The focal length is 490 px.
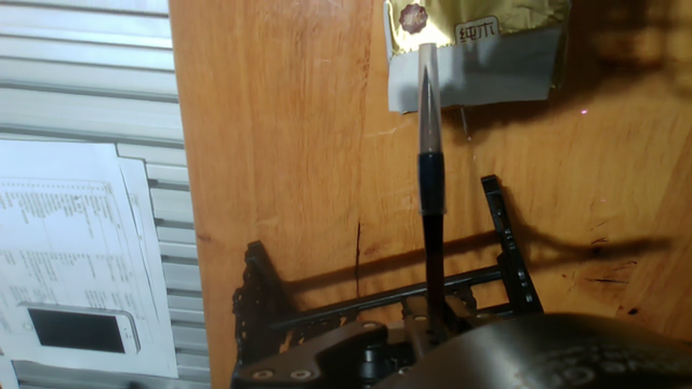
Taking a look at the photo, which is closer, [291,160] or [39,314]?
[291,160]

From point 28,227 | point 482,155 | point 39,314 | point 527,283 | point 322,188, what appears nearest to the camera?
point 527,283

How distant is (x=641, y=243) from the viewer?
18.57 inches

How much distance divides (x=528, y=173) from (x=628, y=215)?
0.11 metres

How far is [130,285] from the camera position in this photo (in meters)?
0.55

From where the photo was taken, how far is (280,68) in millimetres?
417

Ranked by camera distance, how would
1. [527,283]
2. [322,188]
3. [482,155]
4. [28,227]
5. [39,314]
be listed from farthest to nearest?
[39,314]
[28,227]
[322,188]
[482,155]
[527,283]

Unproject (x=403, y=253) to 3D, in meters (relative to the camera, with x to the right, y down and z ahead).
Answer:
(0.052, 0.058, 0.498)

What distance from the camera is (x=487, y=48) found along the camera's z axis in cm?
33.8

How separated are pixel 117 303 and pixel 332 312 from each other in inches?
10.93

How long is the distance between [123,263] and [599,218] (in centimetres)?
48.9

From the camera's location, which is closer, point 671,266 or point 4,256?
point 671,266

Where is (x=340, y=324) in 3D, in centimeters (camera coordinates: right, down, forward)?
(-1.2, 11.9, 45.3)

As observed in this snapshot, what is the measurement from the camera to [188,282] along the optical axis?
542 millimetres

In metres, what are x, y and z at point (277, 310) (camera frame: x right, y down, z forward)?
(-0.078, 0.118, 0.506)

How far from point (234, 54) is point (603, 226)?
0.37 metres

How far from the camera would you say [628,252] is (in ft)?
1.57

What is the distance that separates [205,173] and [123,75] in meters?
0.11

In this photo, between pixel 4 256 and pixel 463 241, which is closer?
pixel 463 241

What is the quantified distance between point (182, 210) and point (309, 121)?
168 mm

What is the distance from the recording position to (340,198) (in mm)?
473

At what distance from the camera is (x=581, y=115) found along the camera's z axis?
1.369ft

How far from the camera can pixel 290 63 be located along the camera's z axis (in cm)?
41.4
